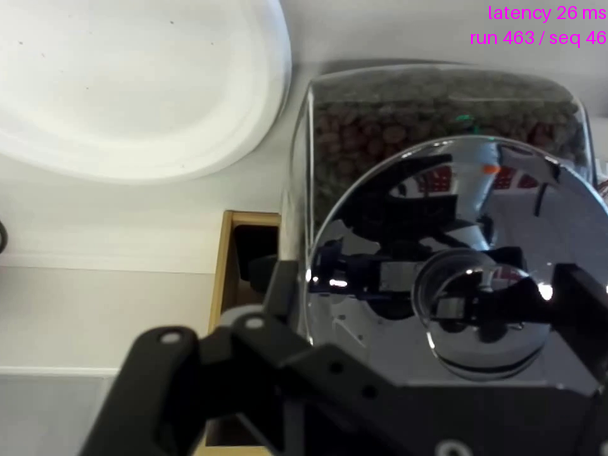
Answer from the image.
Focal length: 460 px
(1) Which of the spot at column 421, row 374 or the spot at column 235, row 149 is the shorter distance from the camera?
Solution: The spot at column 421, row 374
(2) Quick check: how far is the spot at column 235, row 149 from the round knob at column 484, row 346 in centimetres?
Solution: ~19.8 cm
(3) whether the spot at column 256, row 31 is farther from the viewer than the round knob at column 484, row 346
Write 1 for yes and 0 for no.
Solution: 1
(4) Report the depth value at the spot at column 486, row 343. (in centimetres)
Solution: ~17.4 cm
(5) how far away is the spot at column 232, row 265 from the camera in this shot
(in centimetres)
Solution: ~40.7 cm
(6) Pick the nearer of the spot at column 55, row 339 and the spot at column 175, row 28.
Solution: The spot at column 175, row 28
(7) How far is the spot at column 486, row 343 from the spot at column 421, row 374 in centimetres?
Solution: ~2.8 cm
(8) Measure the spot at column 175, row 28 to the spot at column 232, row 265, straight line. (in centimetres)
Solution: ~20.8 cm
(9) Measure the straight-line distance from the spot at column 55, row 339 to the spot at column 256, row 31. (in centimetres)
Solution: ~37.2 cm
